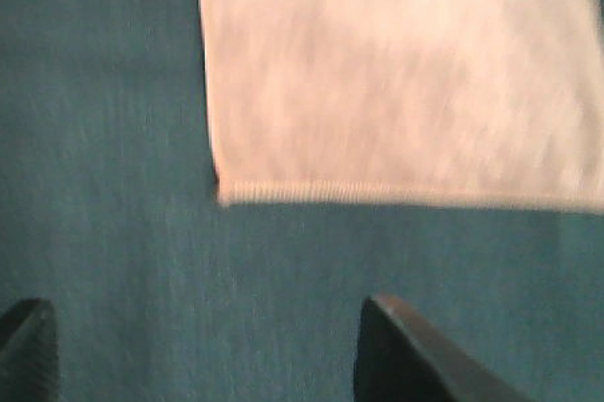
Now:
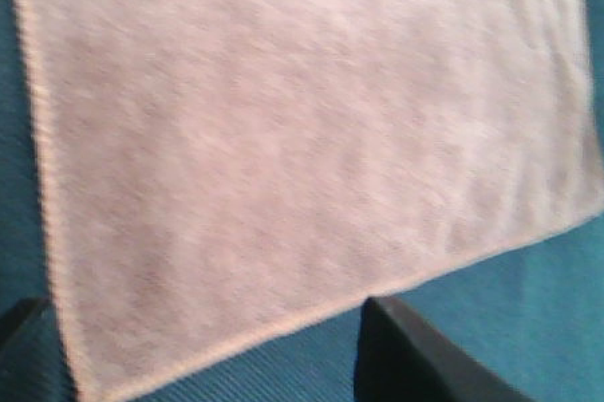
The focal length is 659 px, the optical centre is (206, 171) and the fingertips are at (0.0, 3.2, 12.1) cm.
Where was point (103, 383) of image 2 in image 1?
[232, 175]
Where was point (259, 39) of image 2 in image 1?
[329, 42]
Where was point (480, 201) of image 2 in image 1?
[507, 164]
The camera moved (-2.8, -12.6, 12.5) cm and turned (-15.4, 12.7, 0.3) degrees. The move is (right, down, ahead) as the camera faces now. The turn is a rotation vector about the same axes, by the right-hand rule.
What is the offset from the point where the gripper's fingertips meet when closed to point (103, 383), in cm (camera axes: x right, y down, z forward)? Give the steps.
Same point in image 1: (232, 175)
Lens distortion: small
Corrected for the turn = (232, 175) rotated by (15.4, -12.7, -0.3) degrees = (81, -8)
Shift in y = -8 - 383 = -391 px
Pixels from centre = -8 - 171 = -179 px
Depth = (focal length × move down - pixels from centre × move ahead) / shift = (659 × (-12.6) - (-179) × 12.5) / (-391) = (-8303.4 - (-2237.5)) / (-391) = -6065.9 / (-391) = 15.5 cm
Right of the camera = (x - centre x) × depth / focal length = (103 - 206) × 15.5 / 659 = -2.4 cm
Down from the camera = (y - centre y) × depth / focal length = (383 - 171) × 15.5 / 659 = 5.0 cm
From the fingertips = (right, down, depth) - fingertips = (-2.4, 5.0, 15.5) - (0.0, 3.2, 12.1) = (-2.4, 1.8, 3.4) cm
If I closed now, would that point be between the fingertips? no
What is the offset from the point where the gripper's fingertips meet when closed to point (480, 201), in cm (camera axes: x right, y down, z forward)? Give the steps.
Same point in image 1: (507, 164)
Lens distortion: small
Corrected for the turn = (507, 164) rotated by (15.4, -12.7, -0.3) degrees = (351, -13)
Shift in y = -13 - 201 = -214 px
Pixels from centre = -13 - 171 = -184 px
Depth = (focal length × move down - pixels from centre × move ahead) / shift = (659 × (-12.6) - (-184) × 12.5) / (-214) = (-8303.4 - (-2300)) / (-214) = -6003.4 / (-214) = 28.1 cm
Right of the camera = (x - centre x) × depth / focal length = (480 - 206) × 28.1 / 659 = 11.7 cm
Down from the camera = (y - centre y) × depth / focal length = (201 - 171) × 28.1 / 659 = 1.3 cm
From the fingertips = (right, down, depth) - fingertips = (11.7, 1.3, 28.1) - (0.0, 3.2, 12.1) = (11.7, -1.9, 16.0) cm
If I closed now, would that point be between the fingertips? no
